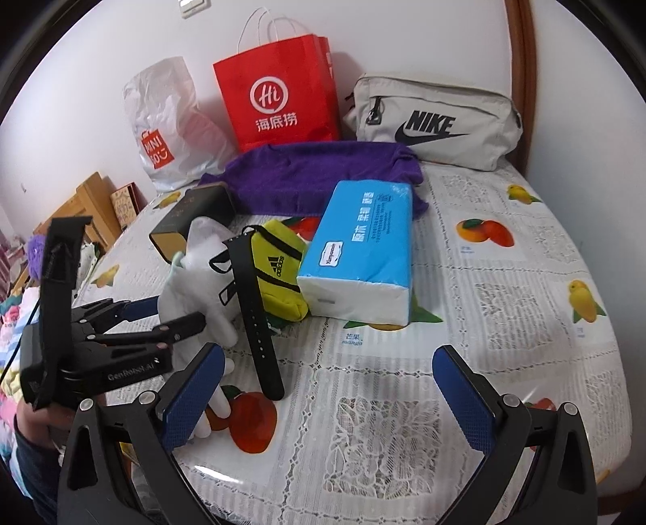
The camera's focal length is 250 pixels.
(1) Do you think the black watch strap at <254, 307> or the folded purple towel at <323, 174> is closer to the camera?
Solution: The black watch strap, it seems.
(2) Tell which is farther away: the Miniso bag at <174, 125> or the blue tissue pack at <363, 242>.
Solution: The more distant is the Miniso bag.
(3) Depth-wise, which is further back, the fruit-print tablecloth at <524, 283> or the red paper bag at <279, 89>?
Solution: The farther one is the red paper bag.
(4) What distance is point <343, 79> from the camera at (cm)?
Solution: Estimated at 45.8 cm.
